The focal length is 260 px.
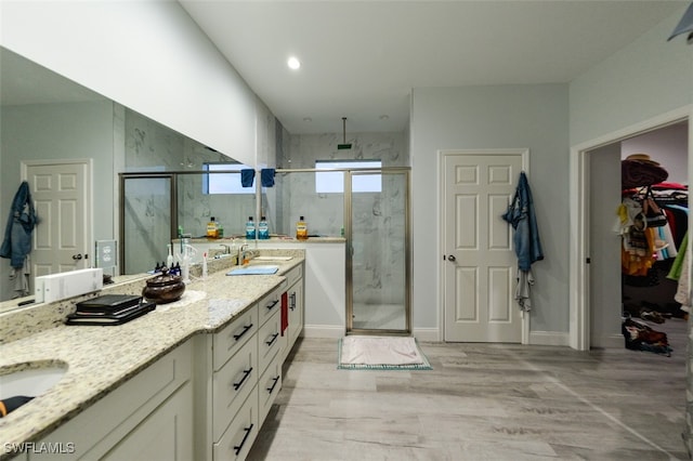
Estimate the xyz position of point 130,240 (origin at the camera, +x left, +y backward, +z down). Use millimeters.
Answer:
(1211, -1456, 58)

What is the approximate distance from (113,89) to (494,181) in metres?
3.16

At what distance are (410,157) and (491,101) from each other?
100cm

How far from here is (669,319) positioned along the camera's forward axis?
3.44 meters

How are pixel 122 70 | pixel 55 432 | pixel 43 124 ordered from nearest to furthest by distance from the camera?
pixel 55 432
pixel 43 124
pixel 122 70

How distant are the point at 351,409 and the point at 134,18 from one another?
2.70 metres

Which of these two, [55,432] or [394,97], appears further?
[394,97]

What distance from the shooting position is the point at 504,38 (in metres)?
2.06

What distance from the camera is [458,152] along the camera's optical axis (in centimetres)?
283

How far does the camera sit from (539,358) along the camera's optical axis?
98.3 inches

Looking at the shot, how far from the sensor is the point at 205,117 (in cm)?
203

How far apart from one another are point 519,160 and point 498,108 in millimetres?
601

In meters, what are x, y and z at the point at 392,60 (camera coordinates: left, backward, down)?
(-0.41, -2.34, -1.53)

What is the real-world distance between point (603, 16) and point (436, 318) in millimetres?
2820

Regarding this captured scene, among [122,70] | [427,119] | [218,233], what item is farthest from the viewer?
[427,119]

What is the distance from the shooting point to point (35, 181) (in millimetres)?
988

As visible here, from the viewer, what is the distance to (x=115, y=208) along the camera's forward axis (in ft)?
4.36

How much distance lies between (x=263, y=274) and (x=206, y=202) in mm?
808

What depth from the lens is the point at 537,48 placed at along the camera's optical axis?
86.2 inches

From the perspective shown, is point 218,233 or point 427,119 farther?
point 427,119

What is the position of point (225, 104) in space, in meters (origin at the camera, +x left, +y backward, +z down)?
(1.08, -2.32, -1.13)

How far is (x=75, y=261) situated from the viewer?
1158mm

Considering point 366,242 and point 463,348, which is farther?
point 366,242
